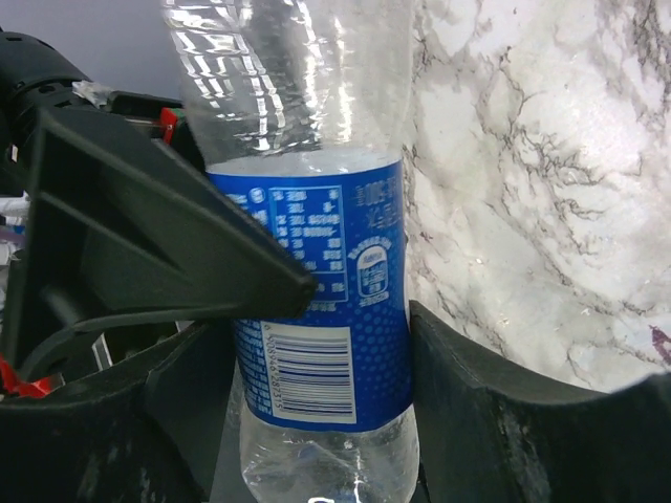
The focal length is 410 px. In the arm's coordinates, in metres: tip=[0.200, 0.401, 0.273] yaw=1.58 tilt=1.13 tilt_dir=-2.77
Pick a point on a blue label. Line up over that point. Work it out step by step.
Blue label: pixel (329, 369)
Where the gripper would land: (322, 308)
Offset right in the picture ≈ 0.027 m
Offset up in the picture ≈ -0.016 m
Picture right, in the arm's axes = (cos(yaw), sin(yaw)) = (cos(1.58), sin(1.58)) = (-0.009, 1.000)
Picture up, in the arm's axes = (-sin(yaw), cos(yaw)) = (-1.000, -0.009)
Move = offset right * picture right + offset up * picture up = 0.027 * (-0.009, 1.000) + (-0.016) * (-1.000, -0.009) = (0.016, 0.027) m
Goal = tip + move = (0.200, 0.401) + (0.016, 0.027) = (0.216, 0.428) m
Distance to move = sqrt(0.016^2 + 0.027^2) = 0.031 m
Lined up before the move (within 0.02 m)? 0.031 >= 0.02, so no
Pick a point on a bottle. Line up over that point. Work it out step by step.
Bottle: pixel (297, 84)
Where the gripper would land: (322, 308)
Offset right in the picture ≈ 0.032 m (measured in the arm's xy plane; from this camera angle, the point appears left of the landing spot)
Offset up in the picture ≈ 0.053 m
Picture right, in the arm's axes = (cos(yaw), sin(yaw)) = (cos(1.58), sin(1.58)) = (-0.009, 1.000)
Picture up, in the arm's axes = (-sin(yaw), cos(yaw)) = (-1.000, -0.009)
Move = offset right * picture right + offset up * picture up = 0.032 * (-0.009, 1.000) + 0.053 * (-1.000, -0.009) = (-0.053, 0.032) m
Goal = tip + move = (0.200, 0.401) + (-0.053, 0.032) = (0.147, 0.433) m
Distance to move = sqrt((-0.053)^2 + 0.032^2) = 0.062 m
Lined up before the move (within 0.02 m)? 0.062 >= 0.02, so no
